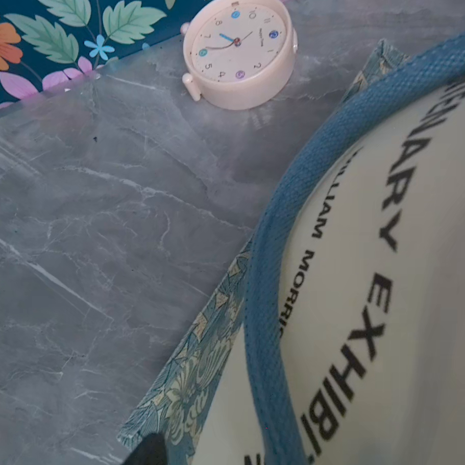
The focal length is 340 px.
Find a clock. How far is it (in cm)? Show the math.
Position in the image: (240, 35)
Endpoints: (183, 51), (296, 48)
Size in the image = sqrt((296 - 183)^2 + (51 - 48)^2) = 113 px
True size: about 12.8 cm
Depth = focal length * true size / size in the image = 340 * 12.8 / 113 = 38.5 cm
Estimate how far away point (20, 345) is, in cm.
36.8
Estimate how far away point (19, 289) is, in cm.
38.9
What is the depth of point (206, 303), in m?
0.338
